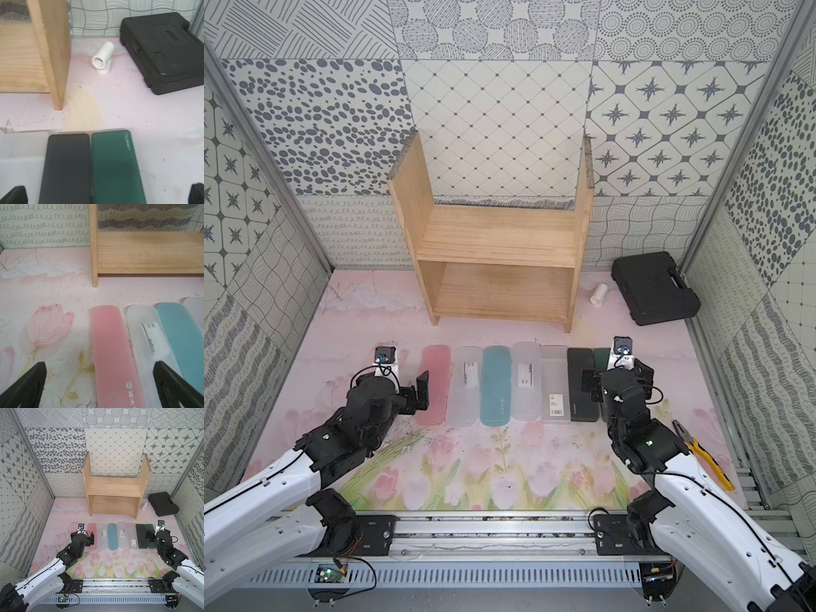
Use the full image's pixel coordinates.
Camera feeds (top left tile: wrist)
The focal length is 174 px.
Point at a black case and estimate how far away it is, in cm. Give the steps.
Position in the image: (67, 185)
Endpoints: (40, 193), (91, 194)
Span in the image = sqrt((91 - 40)^2 + (194 - 193)^2) = 51 px
Actual span: about 6.8 cm
Depth = focal length * actual span / span in the image = 174 * 6.8 / 51 = 23.2 cm
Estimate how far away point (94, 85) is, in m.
0.402
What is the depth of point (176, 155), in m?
0.305
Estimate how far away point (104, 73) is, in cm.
42.3
